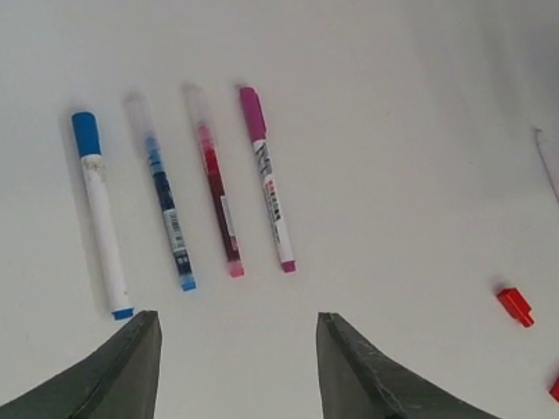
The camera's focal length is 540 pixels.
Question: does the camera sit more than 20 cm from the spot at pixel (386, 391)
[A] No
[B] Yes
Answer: A

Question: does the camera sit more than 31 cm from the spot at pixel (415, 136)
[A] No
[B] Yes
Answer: B

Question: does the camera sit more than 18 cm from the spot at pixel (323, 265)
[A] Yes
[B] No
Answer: A

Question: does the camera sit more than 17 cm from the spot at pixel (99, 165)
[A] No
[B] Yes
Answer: B

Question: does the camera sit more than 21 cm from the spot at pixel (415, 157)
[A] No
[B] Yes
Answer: B

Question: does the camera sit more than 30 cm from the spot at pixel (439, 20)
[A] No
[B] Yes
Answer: B

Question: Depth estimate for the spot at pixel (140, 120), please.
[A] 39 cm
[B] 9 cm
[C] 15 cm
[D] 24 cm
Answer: A

